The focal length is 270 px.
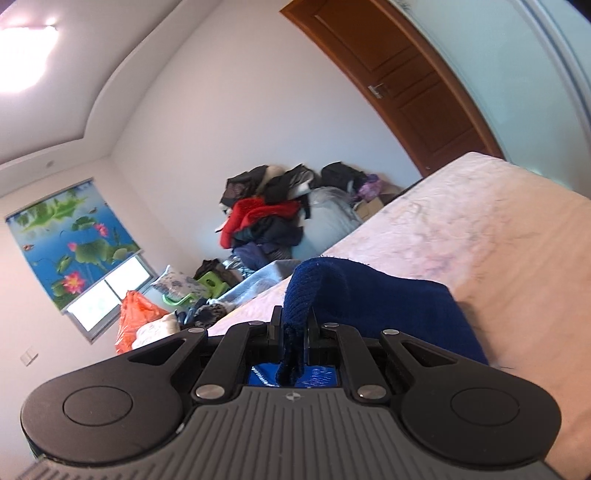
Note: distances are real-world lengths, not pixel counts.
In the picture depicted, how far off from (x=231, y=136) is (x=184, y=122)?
0.608 metres

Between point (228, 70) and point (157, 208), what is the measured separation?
1.837 meters

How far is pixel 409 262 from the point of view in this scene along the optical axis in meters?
0.429

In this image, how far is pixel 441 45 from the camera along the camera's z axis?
835 mm

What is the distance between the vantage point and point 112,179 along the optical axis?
9.427 feet

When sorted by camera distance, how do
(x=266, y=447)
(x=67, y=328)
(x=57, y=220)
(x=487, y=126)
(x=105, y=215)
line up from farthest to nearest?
(x=105, y=215) > (x=57, y=220) > (x=67, y=328) > (x=487, y=126) > (x=266, y=447)

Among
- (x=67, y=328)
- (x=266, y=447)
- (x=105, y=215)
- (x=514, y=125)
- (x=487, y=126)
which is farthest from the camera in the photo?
(x=105, y=215)

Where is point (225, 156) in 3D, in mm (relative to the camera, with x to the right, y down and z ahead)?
(-668, -906, 2601)

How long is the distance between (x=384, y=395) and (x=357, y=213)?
2.096 metres

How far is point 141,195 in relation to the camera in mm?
3087

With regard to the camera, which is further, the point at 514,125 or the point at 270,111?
the point at 270,111

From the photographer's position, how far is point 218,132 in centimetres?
252.2

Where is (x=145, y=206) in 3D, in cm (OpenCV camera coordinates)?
(-187.4, -51.7, 312.5)

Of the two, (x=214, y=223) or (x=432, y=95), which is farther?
(x=214, y=223)

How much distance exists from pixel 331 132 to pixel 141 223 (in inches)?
94.18

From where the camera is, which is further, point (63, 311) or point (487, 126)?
point (63, 311)

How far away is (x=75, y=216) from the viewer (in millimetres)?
2237

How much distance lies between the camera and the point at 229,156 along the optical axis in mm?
2588

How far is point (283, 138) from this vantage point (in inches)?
93.95

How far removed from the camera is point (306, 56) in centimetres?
201.9

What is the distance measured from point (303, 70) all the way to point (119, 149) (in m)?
2.515

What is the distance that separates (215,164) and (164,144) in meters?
0.736

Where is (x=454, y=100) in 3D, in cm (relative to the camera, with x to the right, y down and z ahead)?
(138.5, -125.3, 181.2)
